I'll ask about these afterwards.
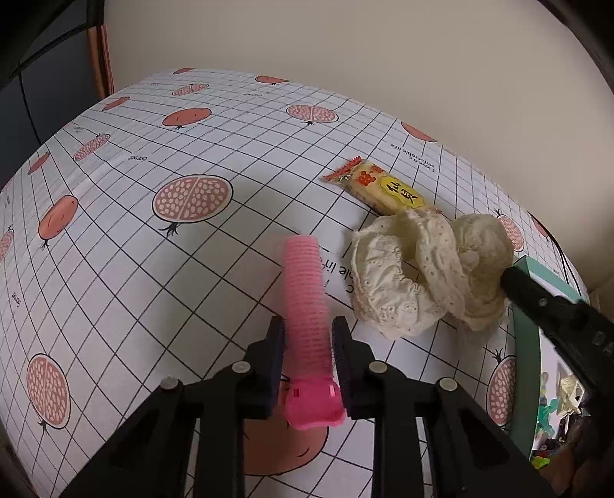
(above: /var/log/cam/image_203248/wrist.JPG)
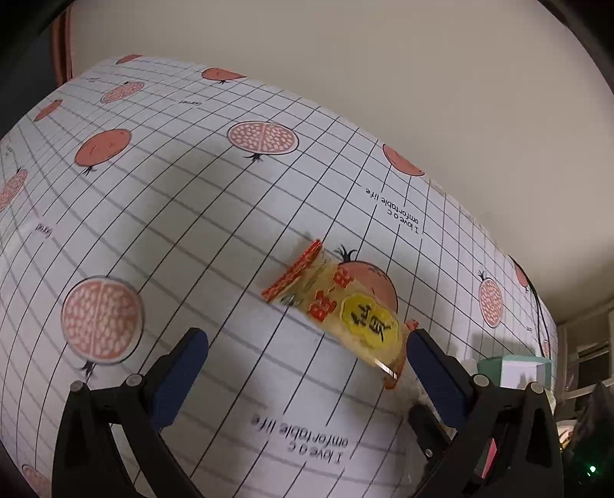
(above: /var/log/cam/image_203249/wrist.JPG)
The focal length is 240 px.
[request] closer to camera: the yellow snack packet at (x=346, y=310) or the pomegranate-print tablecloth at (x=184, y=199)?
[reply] The yellow snack packet.
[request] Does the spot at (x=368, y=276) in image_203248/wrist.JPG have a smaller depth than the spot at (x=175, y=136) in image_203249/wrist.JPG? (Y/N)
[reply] Y.
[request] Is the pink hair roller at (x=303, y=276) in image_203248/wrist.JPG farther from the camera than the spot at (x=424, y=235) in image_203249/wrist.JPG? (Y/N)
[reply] N.
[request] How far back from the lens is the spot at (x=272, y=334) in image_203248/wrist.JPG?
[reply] Approximately 10.1cm.
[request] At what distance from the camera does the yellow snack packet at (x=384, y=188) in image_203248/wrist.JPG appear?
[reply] Approximately 17.5cm.
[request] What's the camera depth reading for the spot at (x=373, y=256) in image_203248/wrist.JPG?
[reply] Approximately 14.3cm.
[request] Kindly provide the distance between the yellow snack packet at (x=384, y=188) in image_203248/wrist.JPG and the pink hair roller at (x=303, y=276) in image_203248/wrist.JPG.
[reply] Approximately 10.3cm.
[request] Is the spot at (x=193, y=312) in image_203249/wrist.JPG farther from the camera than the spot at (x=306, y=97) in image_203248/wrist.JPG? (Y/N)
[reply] N.
